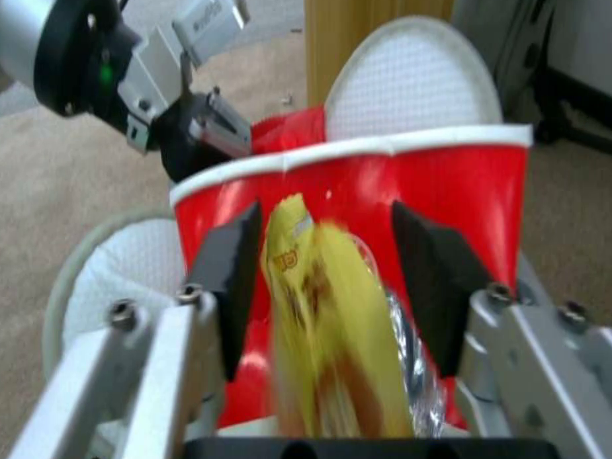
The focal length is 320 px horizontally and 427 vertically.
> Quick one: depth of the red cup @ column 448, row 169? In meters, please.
about 0.137 meters
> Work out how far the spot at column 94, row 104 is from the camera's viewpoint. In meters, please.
about 0.182 meters
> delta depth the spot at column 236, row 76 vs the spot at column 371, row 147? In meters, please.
about 0.924 meters
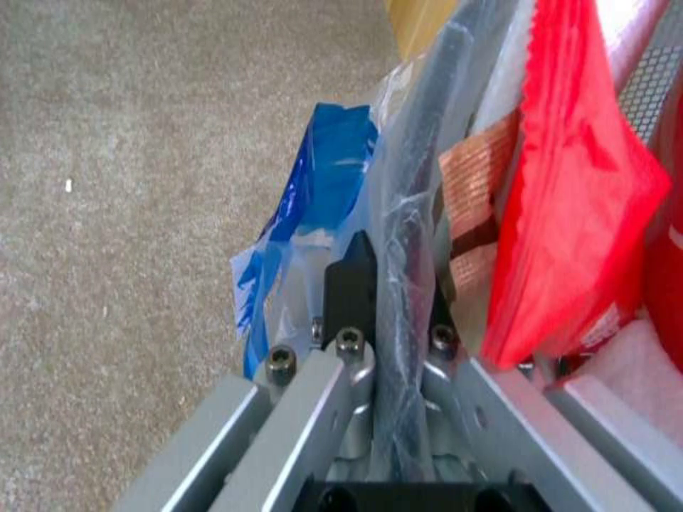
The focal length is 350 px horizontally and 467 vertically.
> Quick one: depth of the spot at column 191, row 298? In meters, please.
about 0.356 meters
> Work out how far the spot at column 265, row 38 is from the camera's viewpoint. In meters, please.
about 0.495 meters
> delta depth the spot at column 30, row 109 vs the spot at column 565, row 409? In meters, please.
about 0.300 meters
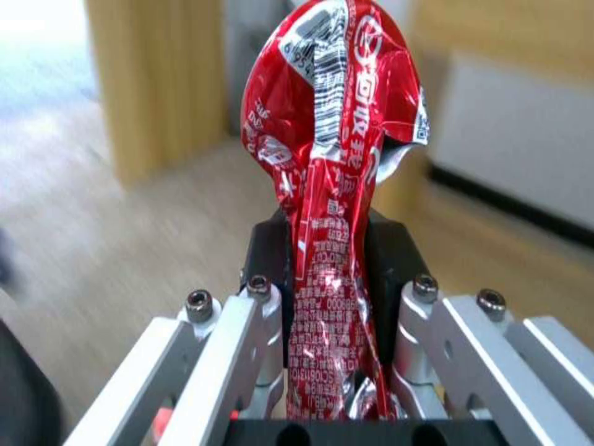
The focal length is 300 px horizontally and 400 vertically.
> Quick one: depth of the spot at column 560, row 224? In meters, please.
about 0.834 meters
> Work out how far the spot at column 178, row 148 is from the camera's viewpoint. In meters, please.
about 0.883 meters
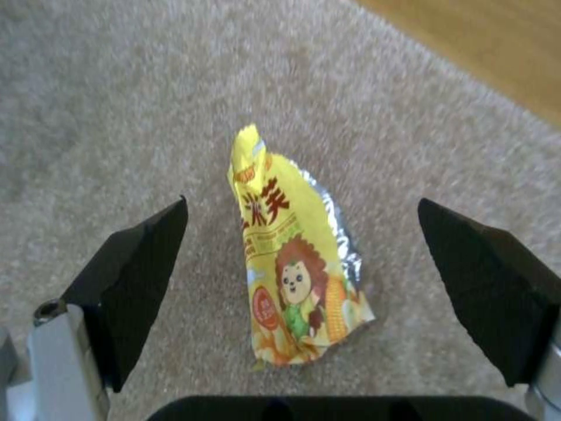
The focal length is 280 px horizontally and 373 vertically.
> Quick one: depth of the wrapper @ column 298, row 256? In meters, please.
about 0.165 meters
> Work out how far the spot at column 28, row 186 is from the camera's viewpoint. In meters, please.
about 0.211 meters
